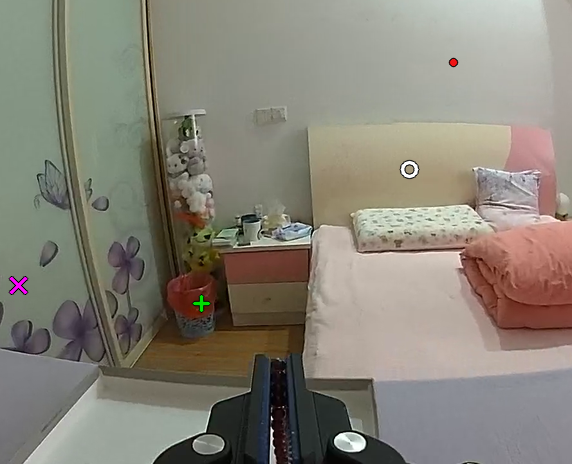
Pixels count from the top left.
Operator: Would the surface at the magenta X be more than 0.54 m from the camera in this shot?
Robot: yes
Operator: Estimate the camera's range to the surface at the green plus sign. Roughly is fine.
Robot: 2.0 m
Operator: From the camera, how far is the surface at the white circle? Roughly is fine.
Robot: 2.1 m
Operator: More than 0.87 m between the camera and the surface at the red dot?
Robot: yes
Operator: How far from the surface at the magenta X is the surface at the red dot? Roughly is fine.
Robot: 2.4 m
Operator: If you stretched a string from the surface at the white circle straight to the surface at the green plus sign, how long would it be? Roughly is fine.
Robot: 1.3 m
